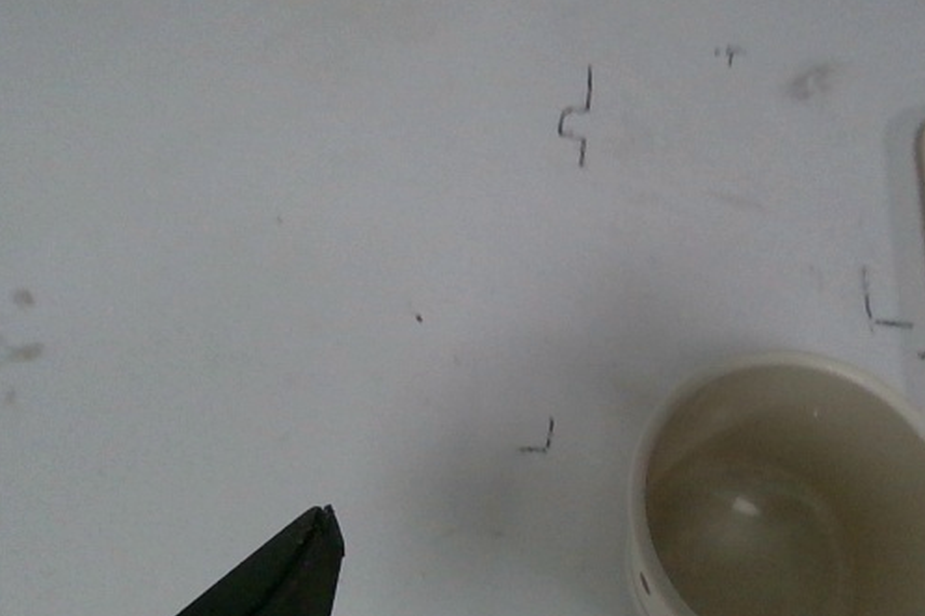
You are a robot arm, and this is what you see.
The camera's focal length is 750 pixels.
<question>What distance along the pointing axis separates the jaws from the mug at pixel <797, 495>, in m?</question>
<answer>0.139 m</answer>
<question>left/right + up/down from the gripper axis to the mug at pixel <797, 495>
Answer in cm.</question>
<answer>right 8.1 cm, down 11.6 cm</answer>
